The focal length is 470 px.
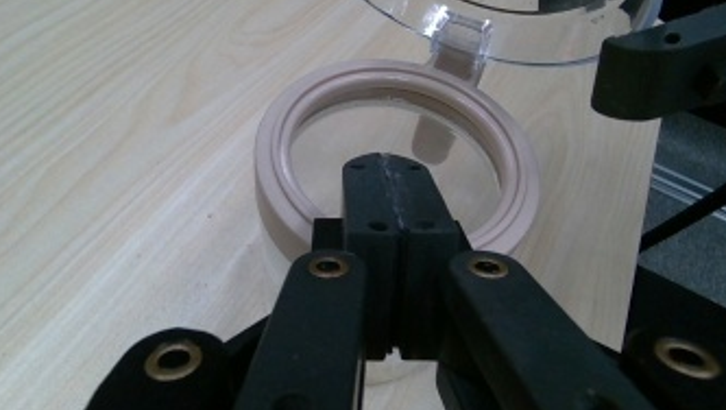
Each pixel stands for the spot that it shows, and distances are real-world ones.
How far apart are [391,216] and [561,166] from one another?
0.21 meters

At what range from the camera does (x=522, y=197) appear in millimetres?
129

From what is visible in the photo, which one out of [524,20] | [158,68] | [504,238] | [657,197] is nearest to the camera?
[504,238]

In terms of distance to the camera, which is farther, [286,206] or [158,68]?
[158,68]

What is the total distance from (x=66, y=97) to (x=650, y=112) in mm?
270

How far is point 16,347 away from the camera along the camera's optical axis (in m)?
0.17

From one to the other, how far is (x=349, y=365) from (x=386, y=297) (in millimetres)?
28

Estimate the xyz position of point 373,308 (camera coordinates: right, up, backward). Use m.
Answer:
(0.002, -0.018, -0.084)

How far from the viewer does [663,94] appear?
0.10 m

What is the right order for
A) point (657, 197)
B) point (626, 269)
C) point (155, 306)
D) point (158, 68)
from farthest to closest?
1. point (657, 197)
2. point (158, 68)
3. point (626, 269)
4. point (155, 306)

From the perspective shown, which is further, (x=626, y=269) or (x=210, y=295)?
(x=626, y=269)

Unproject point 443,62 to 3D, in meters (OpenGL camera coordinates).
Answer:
(0.026, 0.047, -0.154)

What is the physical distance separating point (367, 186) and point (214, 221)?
0.454 ft

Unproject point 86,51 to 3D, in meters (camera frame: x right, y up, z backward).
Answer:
(-0.166, 0.092, -0.273)

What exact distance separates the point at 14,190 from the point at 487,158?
0.693 ft

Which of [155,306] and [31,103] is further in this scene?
[31,103]

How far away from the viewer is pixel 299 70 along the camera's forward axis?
0.942 feet

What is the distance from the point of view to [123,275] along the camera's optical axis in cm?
19.6

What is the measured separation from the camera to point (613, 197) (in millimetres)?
263

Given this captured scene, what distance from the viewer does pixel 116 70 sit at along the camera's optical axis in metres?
0.27

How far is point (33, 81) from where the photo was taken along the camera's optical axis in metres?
0.25

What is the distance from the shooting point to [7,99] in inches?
9.59

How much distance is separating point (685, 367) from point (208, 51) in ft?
0.95
